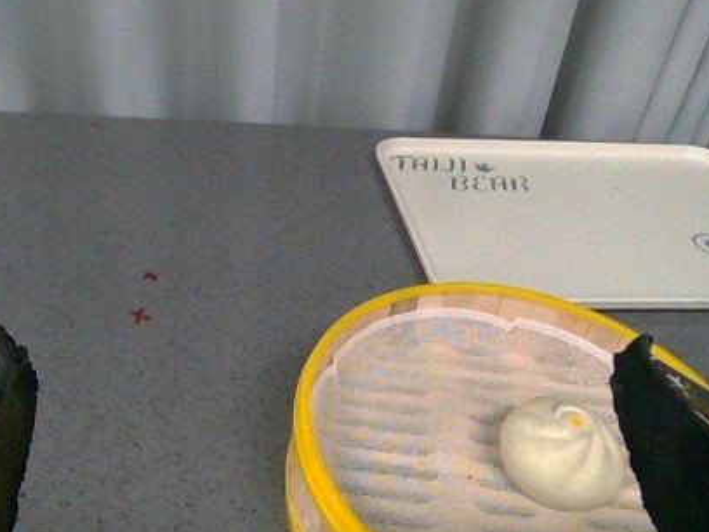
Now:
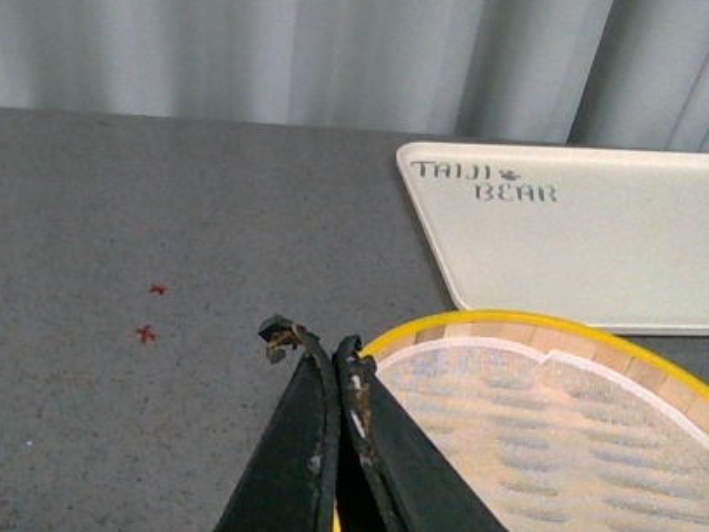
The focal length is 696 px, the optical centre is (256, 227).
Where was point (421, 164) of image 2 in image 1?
[400, 158]
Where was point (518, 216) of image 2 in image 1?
[492, 204]
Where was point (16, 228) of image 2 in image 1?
[14, 223]
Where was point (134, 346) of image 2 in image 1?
[129, 327]
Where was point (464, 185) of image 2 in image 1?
[441, 177]
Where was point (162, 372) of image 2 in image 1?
[156, 350]
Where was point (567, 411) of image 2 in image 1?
[532, 374]
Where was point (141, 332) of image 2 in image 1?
[136, 315]
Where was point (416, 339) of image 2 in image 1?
[391, 311]
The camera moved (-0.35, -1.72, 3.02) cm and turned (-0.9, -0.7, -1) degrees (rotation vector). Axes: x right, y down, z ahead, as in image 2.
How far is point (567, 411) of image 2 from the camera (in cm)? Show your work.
Match in image 1: (532, 374)
Lens distortion: small
With the camera's turn undone = (532, 374) rotated by (0.9, 0.7, 1) degrees = (538, 368)
Shift in y = 368 - 411 = -43 px
Pixels from centre = 368 - 227 = 141 px
Depth = (focal length * move down - pixels from centre * move ahead) / shift = (696 * (-1.72) - 141 * 3.02) / (-43) = (-1197.12 - 425.82) / (-43) = -1622.94 / (-43) = 37.7 cm
